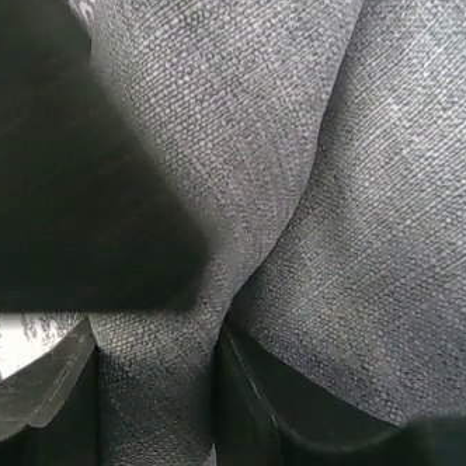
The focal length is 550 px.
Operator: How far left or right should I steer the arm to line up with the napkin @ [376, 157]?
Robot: 1.7 inches right
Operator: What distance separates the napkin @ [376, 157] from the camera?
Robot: Around 4.2 inches
